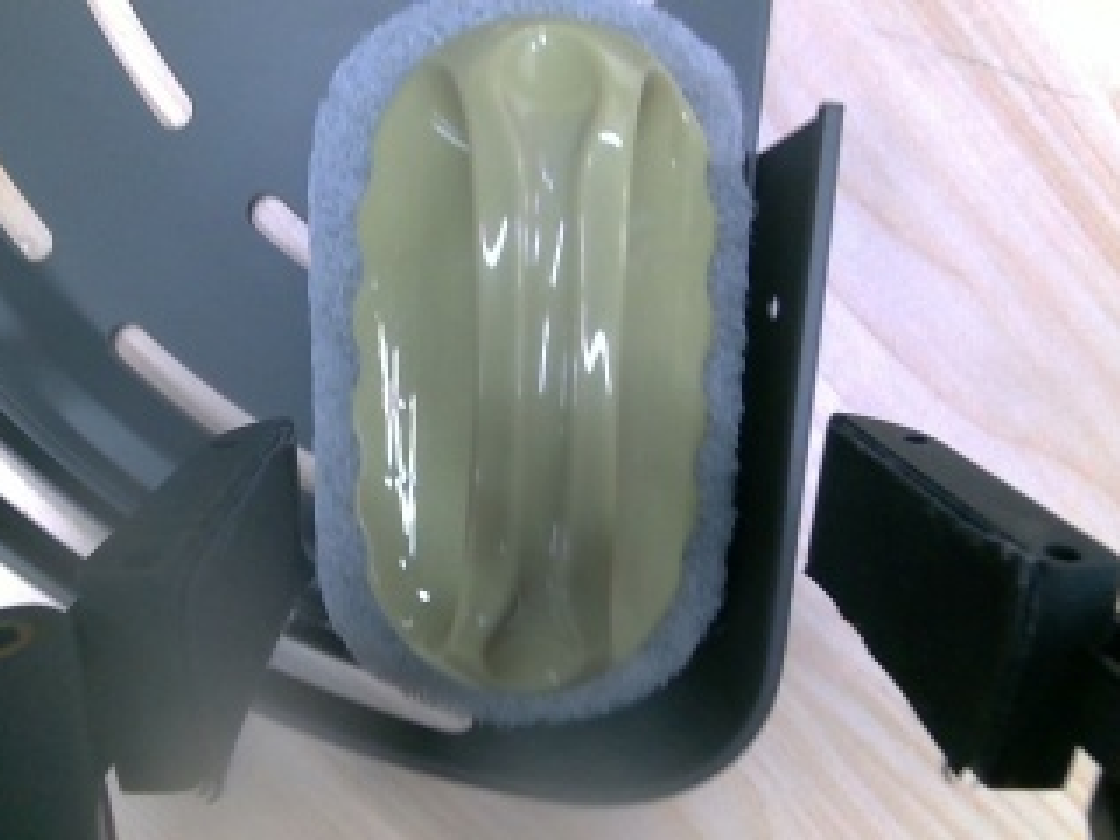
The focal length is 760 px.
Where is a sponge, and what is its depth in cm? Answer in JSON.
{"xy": [523, 463], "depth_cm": 12.2}
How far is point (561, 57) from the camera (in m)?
0.115
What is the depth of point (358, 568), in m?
0.140
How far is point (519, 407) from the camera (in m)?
0.120
